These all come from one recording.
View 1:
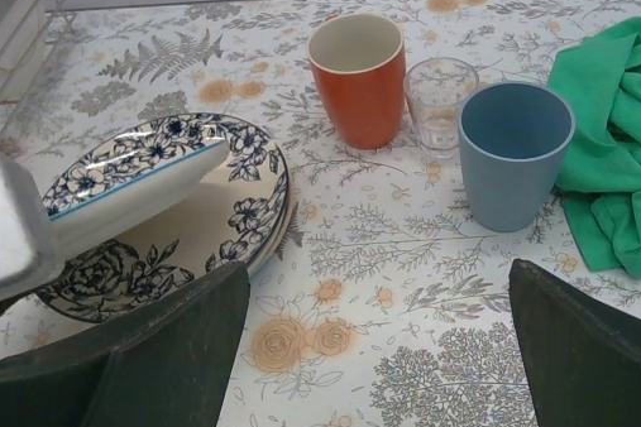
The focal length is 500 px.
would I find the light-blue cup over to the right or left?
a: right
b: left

a: right

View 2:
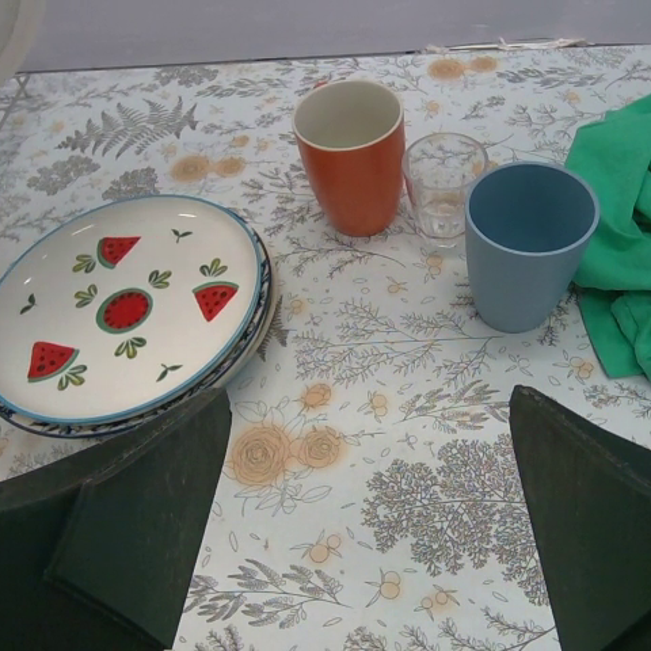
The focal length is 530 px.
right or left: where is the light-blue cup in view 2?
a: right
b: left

a: right

